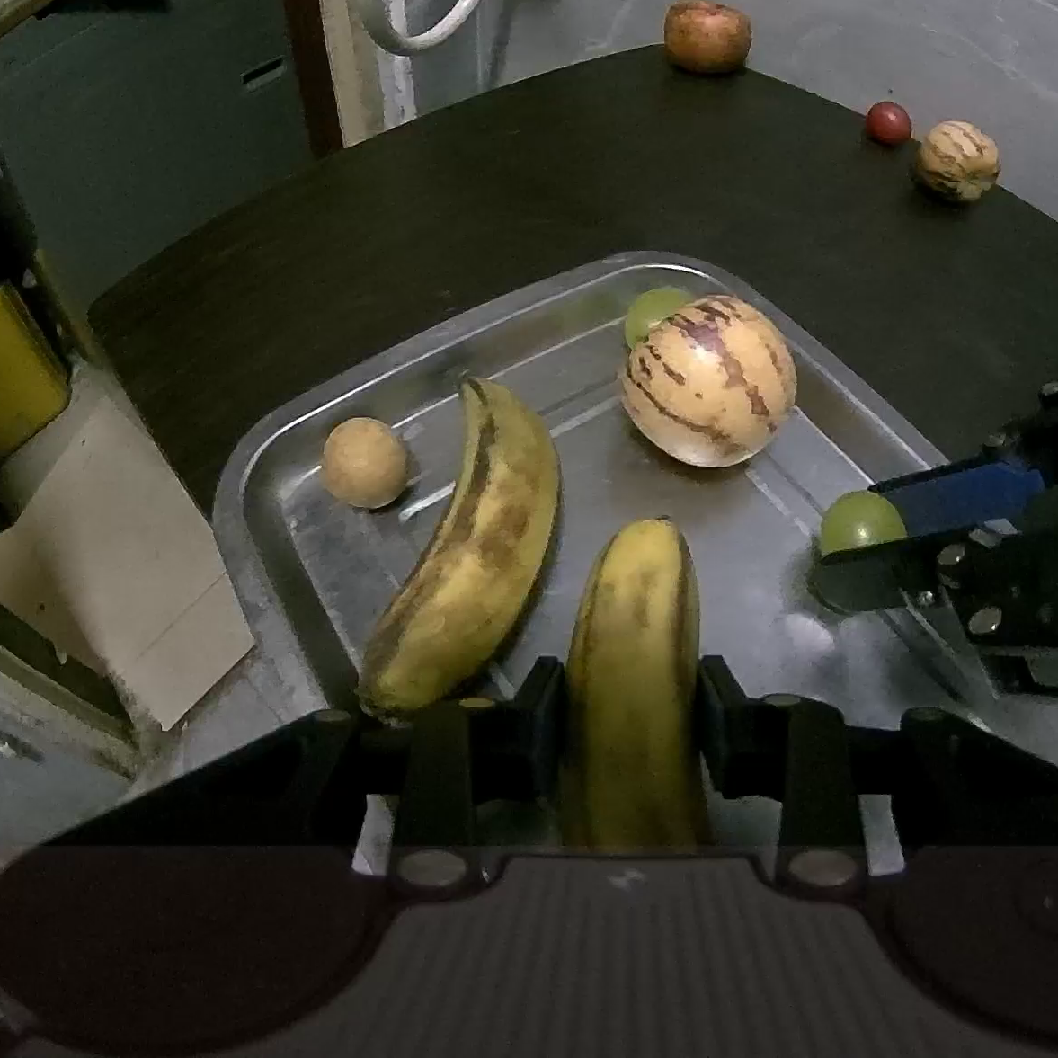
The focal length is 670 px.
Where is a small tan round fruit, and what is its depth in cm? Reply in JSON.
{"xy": [366, 463], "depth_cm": 18.3}
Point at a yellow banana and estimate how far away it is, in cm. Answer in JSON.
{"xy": [635, 609], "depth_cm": 14.6}
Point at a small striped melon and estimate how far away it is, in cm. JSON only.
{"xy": [956, 160], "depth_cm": 31.4}
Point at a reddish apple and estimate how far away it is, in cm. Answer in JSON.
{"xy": [707, 36], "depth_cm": 38.8}
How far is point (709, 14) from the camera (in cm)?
38.0
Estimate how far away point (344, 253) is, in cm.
27.2
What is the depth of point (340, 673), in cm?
16.6
